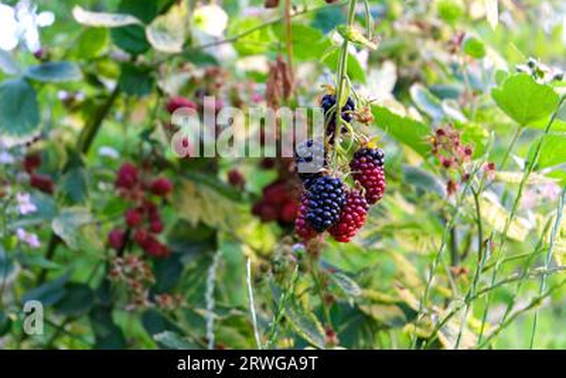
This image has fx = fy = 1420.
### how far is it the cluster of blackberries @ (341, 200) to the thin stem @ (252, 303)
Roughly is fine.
roughly 77 millimeters

